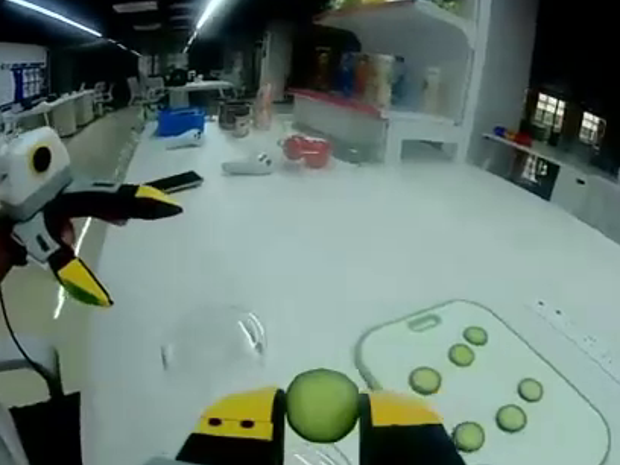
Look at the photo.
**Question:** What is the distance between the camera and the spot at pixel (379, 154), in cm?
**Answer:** 93.5

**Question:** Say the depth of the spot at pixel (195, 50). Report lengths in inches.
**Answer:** 213.8

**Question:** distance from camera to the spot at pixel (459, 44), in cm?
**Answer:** 89.4

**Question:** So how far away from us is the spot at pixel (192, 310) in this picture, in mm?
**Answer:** 345

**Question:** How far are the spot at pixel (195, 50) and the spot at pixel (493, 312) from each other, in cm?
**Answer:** 681.8

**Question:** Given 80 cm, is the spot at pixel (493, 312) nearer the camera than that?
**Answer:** Yep

